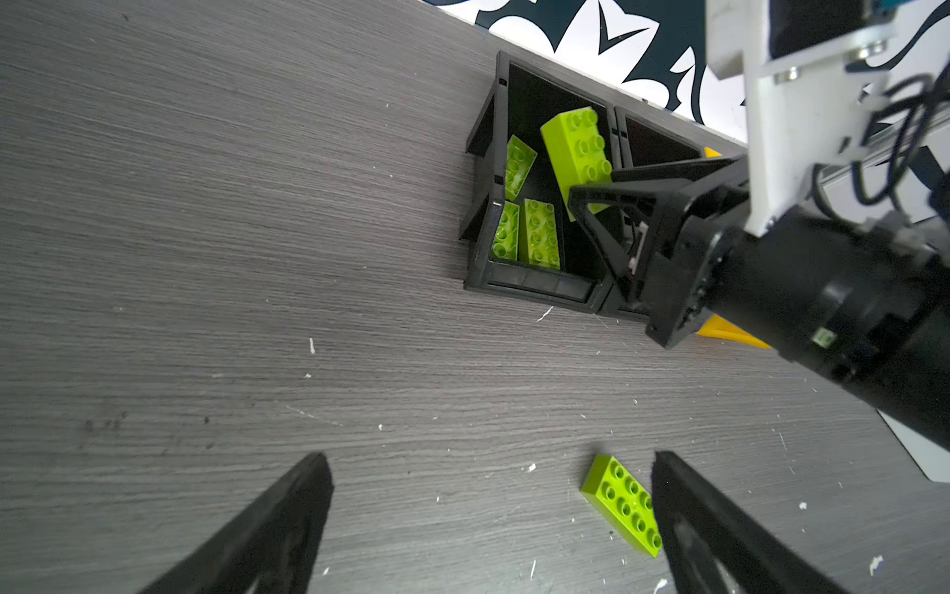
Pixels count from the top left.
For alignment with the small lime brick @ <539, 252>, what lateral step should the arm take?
right by 49 millimeters

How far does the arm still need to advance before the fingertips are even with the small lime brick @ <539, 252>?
roughly 209 millimeters

